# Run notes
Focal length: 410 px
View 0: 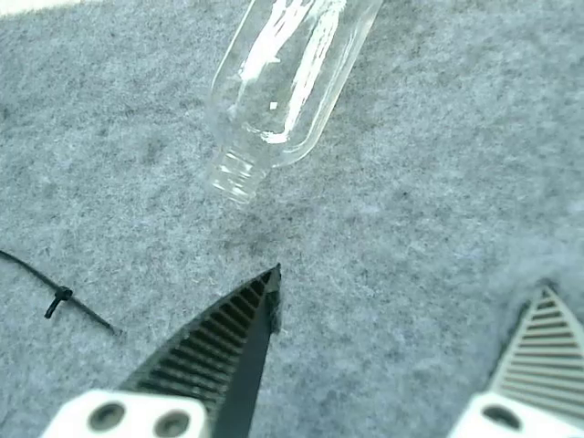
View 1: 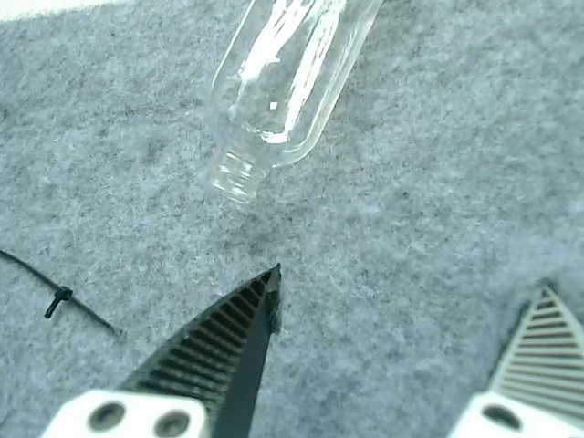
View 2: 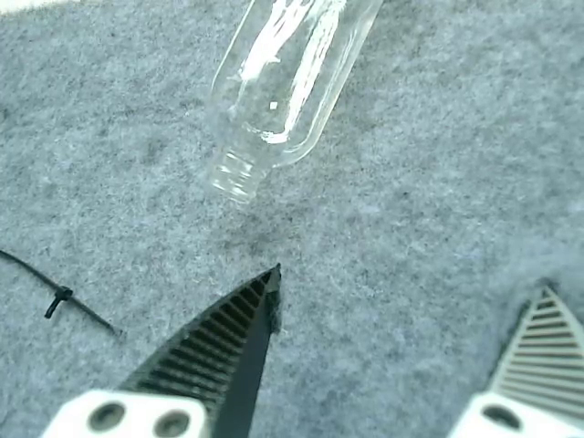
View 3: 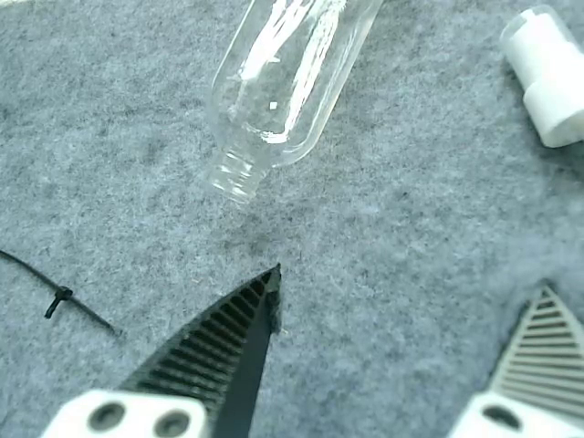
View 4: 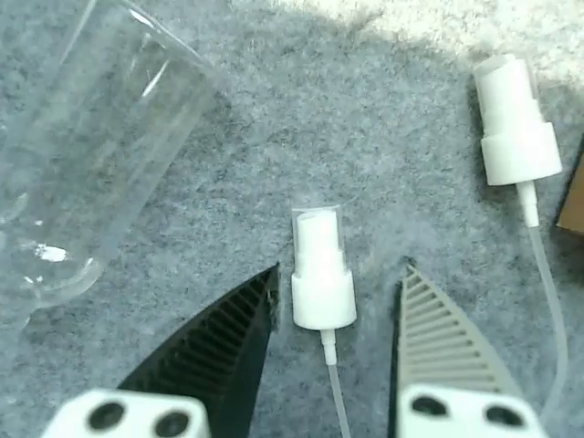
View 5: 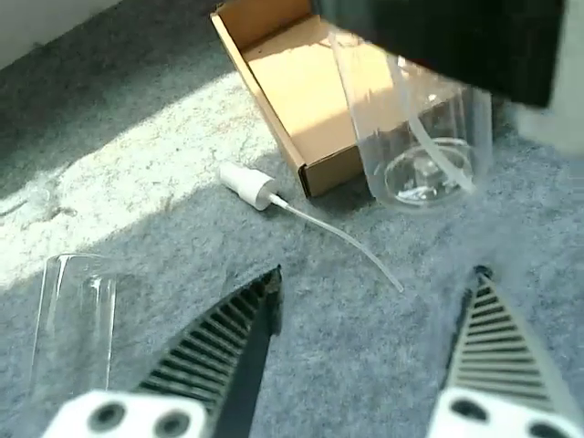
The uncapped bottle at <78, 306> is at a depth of 28.2 cm.
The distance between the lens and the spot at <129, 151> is 32.4 cm.
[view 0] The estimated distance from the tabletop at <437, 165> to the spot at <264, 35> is 9.6 cm.
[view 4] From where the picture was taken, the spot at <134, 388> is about 8.1 cm away.
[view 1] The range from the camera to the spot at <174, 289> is 16.1 cm.
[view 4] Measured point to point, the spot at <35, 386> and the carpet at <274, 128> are 14.0 cm apart.
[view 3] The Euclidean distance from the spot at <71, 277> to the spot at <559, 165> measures 19.1 cm.
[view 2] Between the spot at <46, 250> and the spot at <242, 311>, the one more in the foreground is the spot at <242, 311>.
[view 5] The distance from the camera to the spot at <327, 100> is 30.7 cm.
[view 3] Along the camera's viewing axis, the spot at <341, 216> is 14.9 cm out.
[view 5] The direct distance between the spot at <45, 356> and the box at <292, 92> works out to 25.2 cm.
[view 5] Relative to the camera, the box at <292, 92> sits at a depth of 31.5 cm.
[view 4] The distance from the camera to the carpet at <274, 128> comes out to 14.8 cm.
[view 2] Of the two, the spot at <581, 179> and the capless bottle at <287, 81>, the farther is the capless bottle at <287, 81>.
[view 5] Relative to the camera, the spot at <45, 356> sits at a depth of 27.2 cm.
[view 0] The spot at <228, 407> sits 8.2 cm from the camera.
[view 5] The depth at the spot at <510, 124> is 27.5 cm.
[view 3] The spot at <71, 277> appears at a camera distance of 17.8 cm.
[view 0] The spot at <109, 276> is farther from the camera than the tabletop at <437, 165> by 2.8 cm.
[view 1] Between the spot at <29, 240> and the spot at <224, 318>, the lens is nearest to the spot at <224, 318>.
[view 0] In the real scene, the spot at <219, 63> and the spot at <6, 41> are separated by 14.7 cm, point to point.
